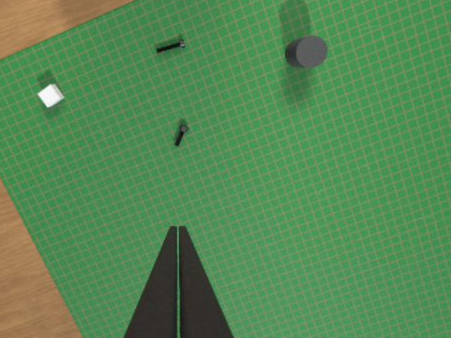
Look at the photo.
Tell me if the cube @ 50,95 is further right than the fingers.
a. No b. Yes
a.
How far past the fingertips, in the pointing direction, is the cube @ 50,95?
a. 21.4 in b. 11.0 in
b.
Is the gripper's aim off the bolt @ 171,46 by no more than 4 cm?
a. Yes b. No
b.
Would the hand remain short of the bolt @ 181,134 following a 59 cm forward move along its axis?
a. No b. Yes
a.
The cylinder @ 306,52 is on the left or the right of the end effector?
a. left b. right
b.
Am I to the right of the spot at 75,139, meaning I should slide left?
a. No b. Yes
b.
